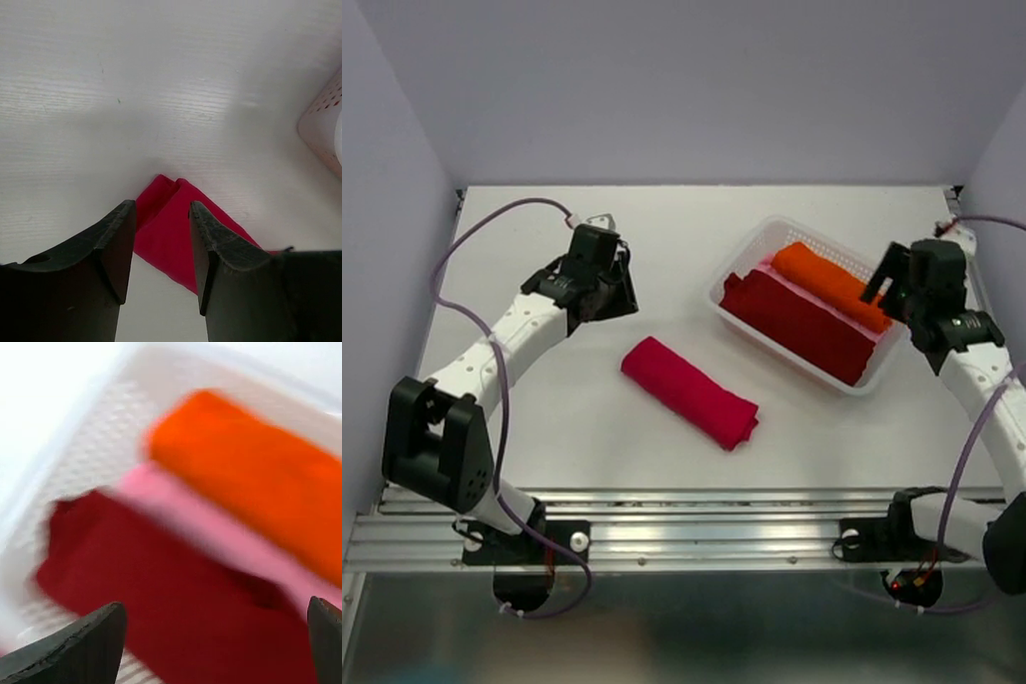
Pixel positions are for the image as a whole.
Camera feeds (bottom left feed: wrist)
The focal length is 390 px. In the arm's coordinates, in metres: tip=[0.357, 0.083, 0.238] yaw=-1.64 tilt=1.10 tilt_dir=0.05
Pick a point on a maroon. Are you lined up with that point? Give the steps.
Maroon: pixel (179, 615)
Spot straight below the gripper: (266, 623)
Error right in the picture ≈ -0.062 m
Error up in the picture ≈ 0.007 m
Picture right, in the arm's axes = (cos(yaw), sin(yaw)) = (cos(-1.64), sin(-1.64)) = (-0.069, -0.998)
Picture up, in the arm's axes = (-sin(yaw), cos(yaw)) = (0.998, -0.069)
Move = error right * picture right + error up * picture up = -0.062 * (-0.069, -0.998) + 0.007 * (0.998, -0.069) = (0.011, 0.061) m
Target = tip + move = (0.357, 0.083) + (0.011, 0.061) = (0.368, 0.144) m
Distance to move = sqrt(0.011^2 + 0.061^2) = 0.062 m
Lined up (within 0.02 m)? 0.062 >= 0.02, so no
